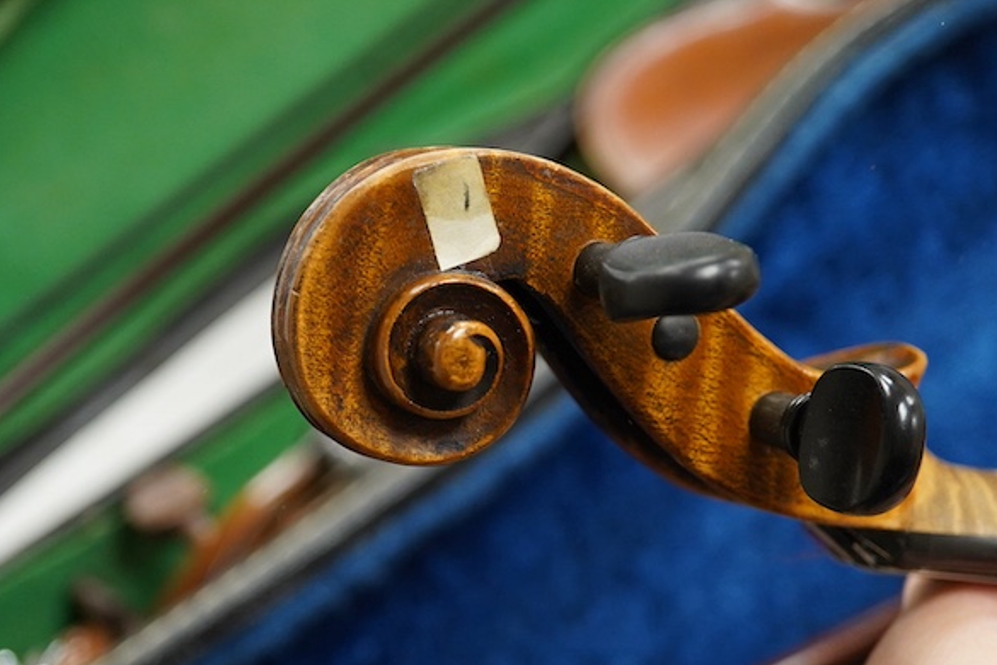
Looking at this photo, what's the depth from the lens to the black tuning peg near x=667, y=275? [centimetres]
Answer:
24.6
